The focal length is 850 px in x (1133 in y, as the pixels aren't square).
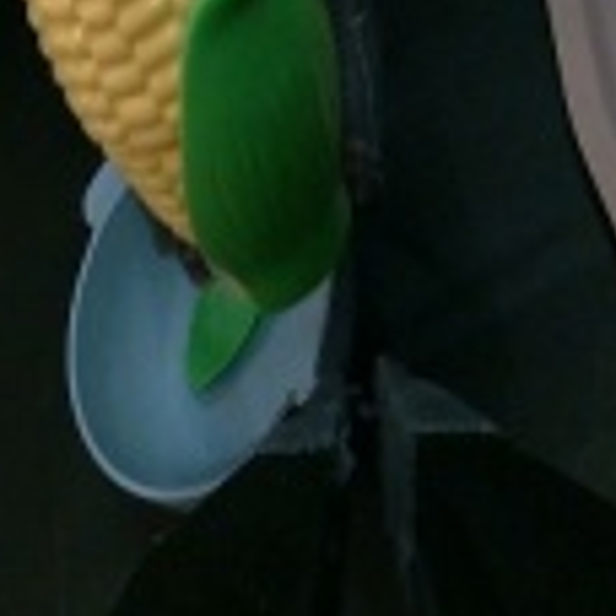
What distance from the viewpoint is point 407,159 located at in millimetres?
314

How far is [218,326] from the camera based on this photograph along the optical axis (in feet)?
1.043

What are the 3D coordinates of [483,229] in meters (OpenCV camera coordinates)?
(0.060, -0.020, 0.289)

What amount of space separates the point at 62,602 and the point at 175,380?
0.260ft

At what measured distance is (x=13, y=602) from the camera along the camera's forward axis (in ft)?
1.124

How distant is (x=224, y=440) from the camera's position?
0.307 metres

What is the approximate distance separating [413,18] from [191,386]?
138mm

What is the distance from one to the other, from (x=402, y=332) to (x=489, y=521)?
0.655 ft

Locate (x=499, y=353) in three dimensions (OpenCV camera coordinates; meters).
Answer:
(0.062, 0.011, 0.271)

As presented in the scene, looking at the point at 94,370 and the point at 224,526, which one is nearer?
the point at 224,526

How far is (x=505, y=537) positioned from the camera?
3.51 inches

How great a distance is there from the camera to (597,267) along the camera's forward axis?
0.264 m

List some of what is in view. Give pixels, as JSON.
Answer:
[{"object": "corn husk", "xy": [262, 121]}]

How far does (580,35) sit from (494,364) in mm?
90

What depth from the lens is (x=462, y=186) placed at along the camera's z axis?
0.299 meters

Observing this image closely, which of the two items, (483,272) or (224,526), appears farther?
(483,272)

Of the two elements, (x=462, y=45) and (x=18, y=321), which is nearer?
(x=462, y=45)

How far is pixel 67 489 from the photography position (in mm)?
348
